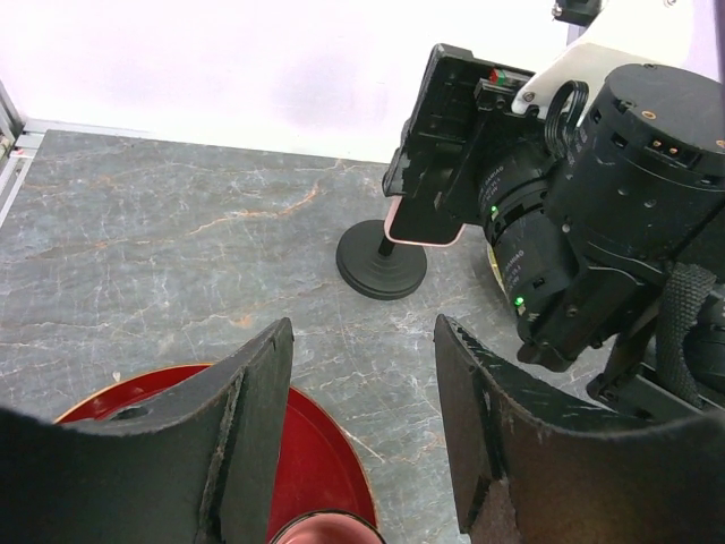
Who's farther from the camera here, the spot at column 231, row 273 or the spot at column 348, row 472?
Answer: the spot at column 231, row 273
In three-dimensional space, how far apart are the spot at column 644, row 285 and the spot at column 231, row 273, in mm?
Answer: 418 millimetres
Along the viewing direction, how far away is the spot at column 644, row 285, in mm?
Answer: 171 millimetres
